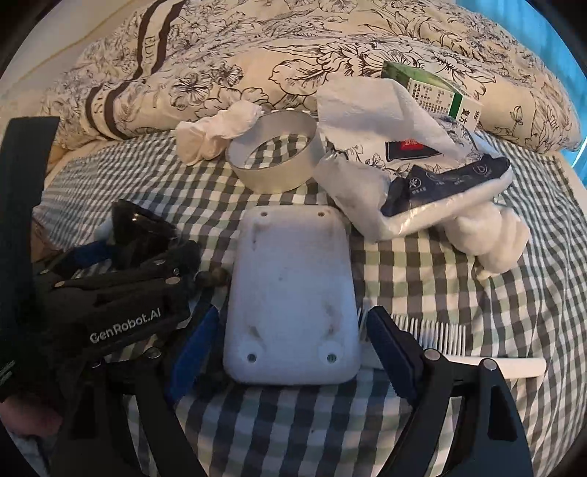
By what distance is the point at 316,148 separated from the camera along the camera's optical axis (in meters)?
0.17

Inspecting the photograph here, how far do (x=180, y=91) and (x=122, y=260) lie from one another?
0.840 ft

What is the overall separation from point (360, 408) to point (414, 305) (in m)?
0.07

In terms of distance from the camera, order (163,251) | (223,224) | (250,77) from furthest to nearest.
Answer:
(250,77)
(223,224)
(163,251)

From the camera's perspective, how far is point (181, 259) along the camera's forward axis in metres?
0.12

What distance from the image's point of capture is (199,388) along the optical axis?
10.2 cm

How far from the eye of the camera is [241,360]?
8.9 centimetres

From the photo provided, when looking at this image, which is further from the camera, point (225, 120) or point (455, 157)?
point (225, 120)

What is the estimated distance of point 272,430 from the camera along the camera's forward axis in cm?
8.6

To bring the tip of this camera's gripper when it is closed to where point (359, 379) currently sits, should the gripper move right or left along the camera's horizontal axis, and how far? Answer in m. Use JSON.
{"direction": "right", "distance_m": 0.033}

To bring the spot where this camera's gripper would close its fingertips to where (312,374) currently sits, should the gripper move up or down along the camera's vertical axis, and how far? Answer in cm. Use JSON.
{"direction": "down", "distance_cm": 1.9}

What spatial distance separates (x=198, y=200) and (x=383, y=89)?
0.544ft

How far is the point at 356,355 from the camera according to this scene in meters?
0.09

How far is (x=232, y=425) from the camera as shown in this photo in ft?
0.29

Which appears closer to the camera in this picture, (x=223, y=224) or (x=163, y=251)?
(x=163, y=251)

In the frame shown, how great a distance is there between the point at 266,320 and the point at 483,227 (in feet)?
0.42

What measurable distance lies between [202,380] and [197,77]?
13.77 inches

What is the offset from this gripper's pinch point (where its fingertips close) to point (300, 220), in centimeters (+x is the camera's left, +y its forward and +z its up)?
(-0.3, 0.5, 5.2)

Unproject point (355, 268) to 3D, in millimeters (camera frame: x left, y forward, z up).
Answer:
(-37, 134, -14)

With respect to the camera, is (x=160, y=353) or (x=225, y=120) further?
(x=225, y=120)

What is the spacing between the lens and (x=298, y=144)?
0.20 metres

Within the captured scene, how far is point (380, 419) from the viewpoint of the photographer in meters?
0.09

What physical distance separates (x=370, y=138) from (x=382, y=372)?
0.13 meters

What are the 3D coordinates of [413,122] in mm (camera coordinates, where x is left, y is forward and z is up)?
(-64, 95, 66)

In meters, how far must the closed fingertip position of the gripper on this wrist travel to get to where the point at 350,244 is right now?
0.05

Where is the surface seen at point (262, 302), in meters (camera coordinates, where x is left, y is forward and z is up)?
(0.015, 0.105, -0.027)

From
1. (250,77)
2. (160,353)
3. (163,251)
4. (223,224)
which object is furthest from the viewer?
(250,77)
